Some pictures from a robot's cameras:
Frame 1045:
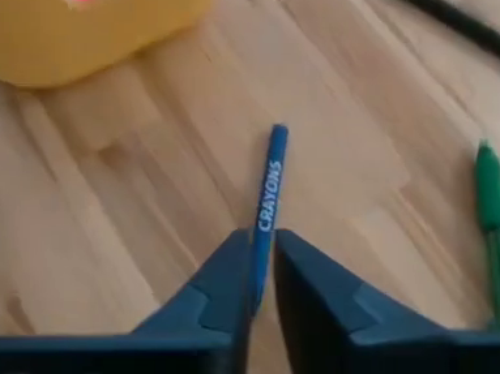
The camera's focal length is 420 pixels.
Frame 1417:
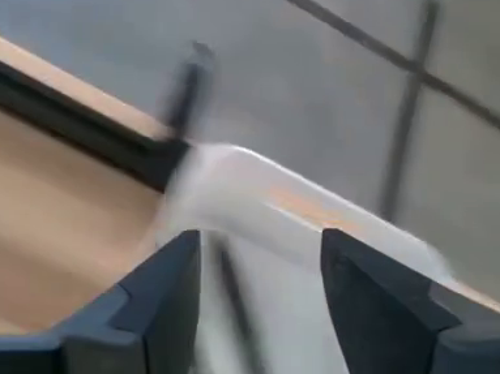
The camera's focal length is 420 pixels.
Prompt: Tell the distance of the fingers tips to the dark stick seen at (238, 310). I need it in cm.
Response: 14.8 centimeters

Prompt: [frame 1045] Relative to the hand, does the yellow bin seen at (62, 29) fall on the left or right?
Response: left

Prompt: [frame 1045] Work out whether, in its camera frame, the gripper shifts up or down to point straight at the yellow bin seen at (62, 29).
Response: up

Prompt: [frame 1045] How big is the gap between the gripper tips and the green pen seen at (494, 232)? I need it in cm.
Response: 13.3 centimeters

